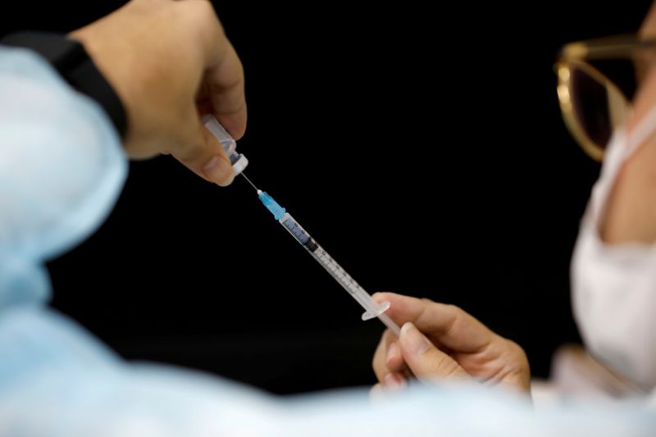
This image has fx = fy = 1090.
Length of the syringe barrel @ (330,264) (longest side)? About 6.7 cm.
Grasp planning: width of the syringe barrel @ (330,264)? About 0.6 cm.
i need the depth for the syringe barrel @ (330,264) About 54.5 cm.
